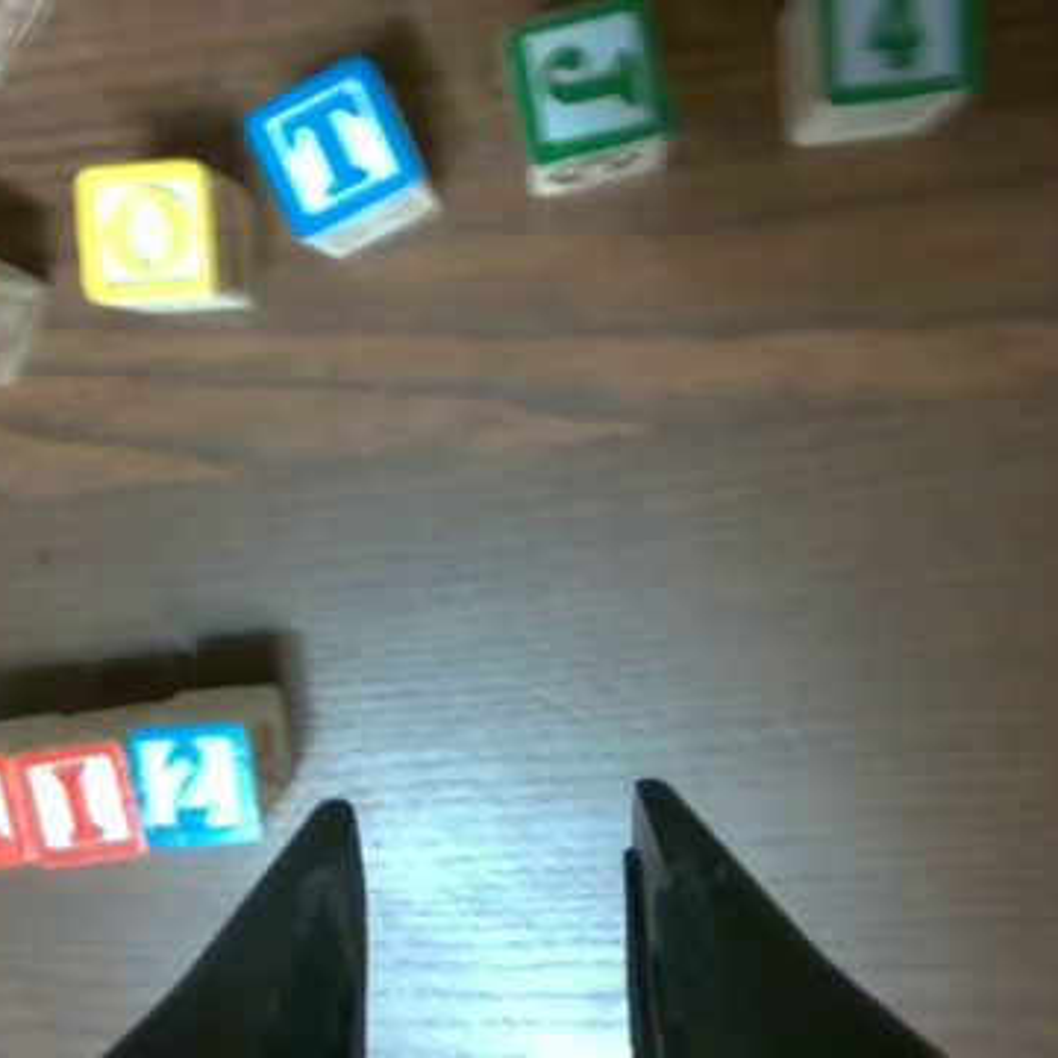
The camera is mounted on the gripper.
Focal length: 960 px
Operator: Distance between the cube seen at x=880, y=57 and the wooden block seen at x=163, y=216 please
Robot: 15.5 centimetres.
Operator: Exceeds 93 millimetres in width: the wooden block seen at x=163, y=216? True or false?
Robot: False.
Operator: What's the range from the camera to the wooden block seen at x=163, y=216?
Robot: 21.1 centimetres.
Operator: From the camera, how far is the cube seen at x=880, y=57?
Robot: 19.1 centimetres.
